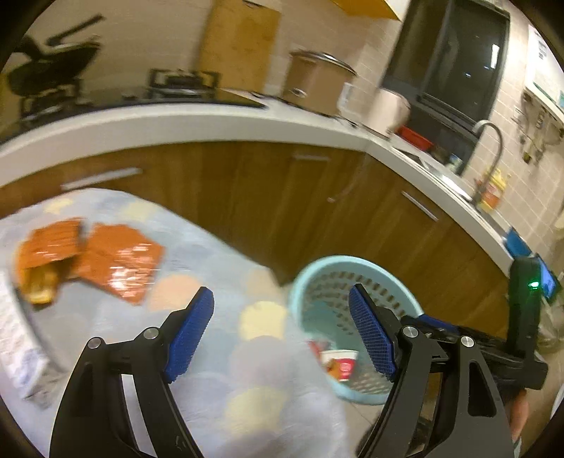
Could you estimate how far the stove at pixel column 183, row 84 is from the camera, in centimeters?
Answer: 43.6 centimeters
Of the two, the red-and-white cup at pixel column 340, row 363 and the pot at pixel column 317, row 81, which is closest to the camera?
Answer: The red-and-white cup
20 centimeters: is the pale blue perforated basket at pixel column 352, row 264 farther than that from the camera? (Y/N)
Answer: Y
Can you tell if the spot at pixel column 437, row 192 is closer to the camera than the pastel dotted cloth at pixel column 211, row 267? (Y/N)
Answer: N
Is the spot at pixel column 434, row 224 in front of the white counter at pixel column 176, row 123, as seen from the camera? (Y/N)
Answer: N
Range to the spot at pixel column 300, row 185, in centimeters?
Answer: 61.5 centimeters
